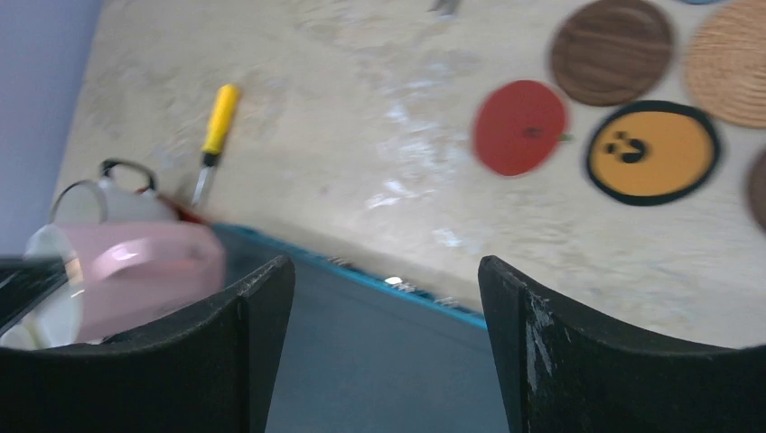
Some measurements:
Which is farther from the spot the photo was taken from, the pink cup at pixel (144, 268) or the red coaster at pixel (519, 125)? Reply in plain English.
Comparing the red coaster at pixel (519, 125) and the pink cup at pixel (144, 268), the more distant object is the red coaster.
